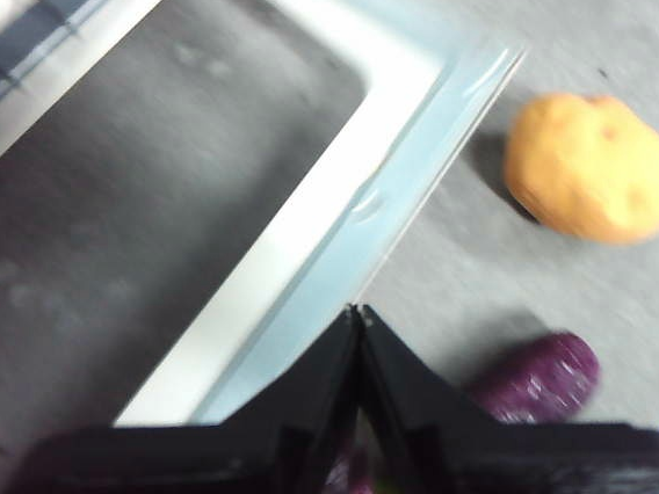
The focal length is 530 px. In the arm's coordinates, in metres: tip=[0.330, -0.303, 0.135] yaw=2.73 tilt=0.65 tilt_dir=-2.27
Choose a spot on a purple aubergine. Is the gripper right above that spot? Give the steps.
Purple aubergine: at (547, 378)
Where the gripper would land: (304, 351)
Offset right in the picture ≈ 0.099 m
Offset up in the picture ≈ -0.012 m
Picture right, in the arm's axes = (cos(yaw), sin(yaw)) = (cos(2.73), sin(2.73)) = (-0.916, 0.400)
Picture up, in the arm's axes = (-sin(yaw), cos(yaw)) = (-0.400, -0.916)
Move = offset right × picture right + offset up × picture up = 0.099 × (-0.916, 0.400) + (-0.012) × (-0.400, -0.916) = (-0.086, 0.051) m
Goal = tip + move = (0.330, -0.303) + (-0.086, 0.051) = (0.244, -0.252) m
Distance to move = √((-0.086)² + 0.051²) = 0.100 m
Lined up (within 0.02 m)? 0.100 ≥ 0.02, so no
